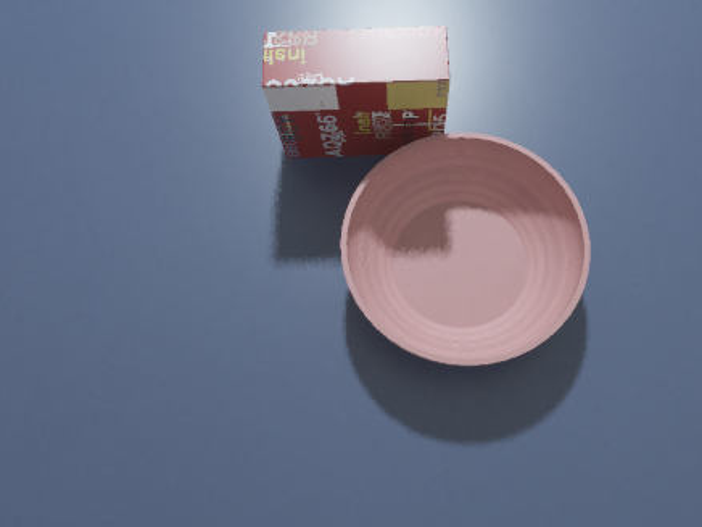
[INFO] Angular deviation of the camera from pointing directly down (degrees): 20 degrees
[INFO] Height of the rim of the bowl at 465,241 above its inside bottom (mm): 43 mm
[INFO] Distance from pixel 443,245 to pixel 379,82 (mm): 135 mm
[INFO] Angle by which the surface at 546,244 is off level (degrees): 40 degrees
